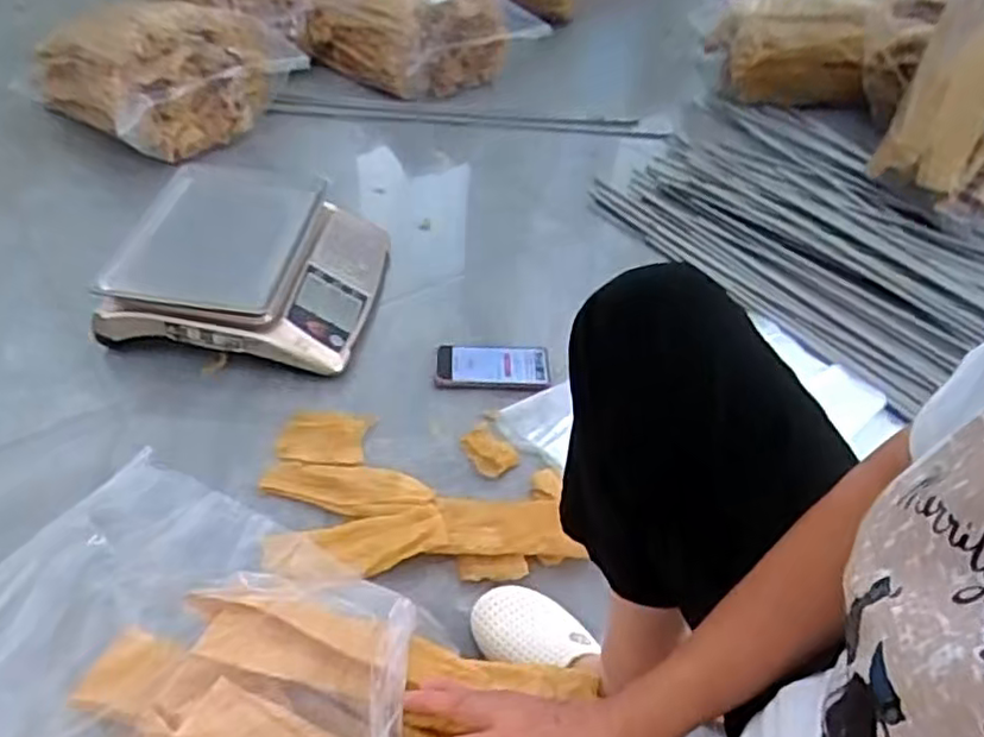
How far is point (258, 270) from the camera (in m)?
1.121
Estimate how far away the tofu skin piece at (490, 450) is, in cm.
99.7
